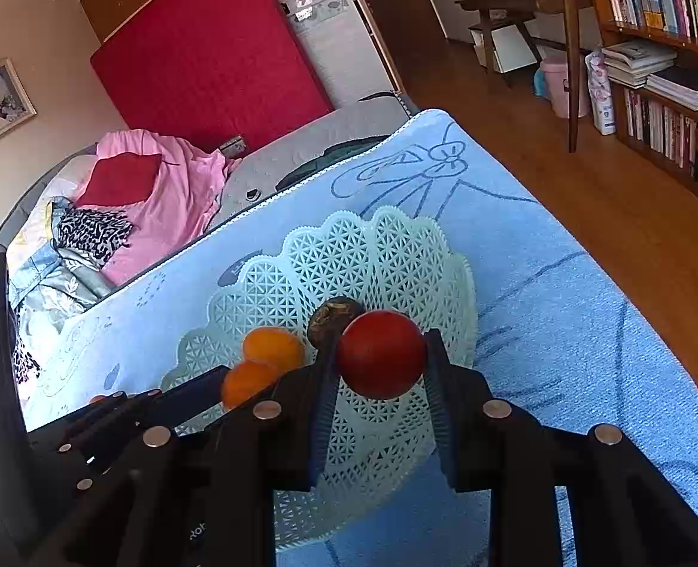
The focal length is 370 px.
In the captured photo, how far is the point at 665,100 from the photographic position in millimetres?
836

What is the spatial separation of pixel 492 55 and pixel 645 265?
6.472 ft

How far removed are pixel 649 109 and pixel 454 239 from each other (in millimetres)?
1507

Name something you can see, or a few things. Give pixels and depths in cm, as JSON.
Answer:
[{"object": "red tomato", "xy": [381, 361], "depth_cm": 11.0}]

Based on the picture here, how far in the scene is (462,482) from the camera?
0.065 m

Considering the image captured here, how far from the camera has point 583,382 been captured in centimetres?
15.2

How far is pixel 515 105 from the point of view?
1960mm

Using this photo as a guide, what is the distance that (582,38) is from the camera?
1.150m

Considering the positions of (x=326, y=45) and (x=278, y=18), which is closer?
(x=278, y=18)

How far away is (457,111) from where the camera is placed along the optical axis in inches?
89.02

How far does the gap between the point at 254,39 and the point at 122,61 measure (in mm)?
1304

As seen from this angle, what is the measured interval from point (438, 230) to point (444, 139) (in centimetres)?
25.5

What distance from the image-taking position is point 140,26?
220.6 cm

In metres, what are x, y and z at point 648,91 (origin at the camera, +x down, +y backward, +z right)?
(-0.711, -0.910, 1.136)

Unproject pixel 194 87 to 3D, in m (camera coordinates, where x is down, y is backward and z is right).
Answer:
(-1.588, -2.568, -1.327)

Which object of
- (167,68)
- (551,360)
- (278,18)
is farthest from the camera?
(167,68)

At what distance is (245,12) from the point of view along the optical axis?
7.224 feet
